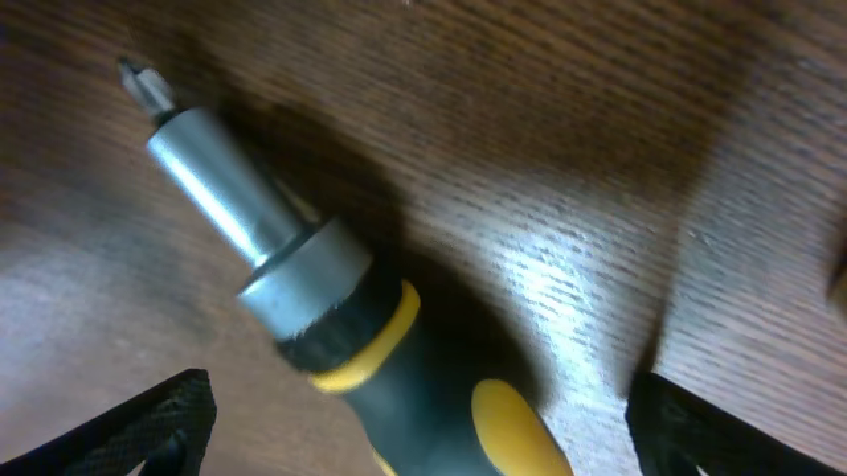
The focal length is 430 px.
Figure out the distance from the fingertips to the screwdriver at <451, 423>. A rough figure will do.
2 cm
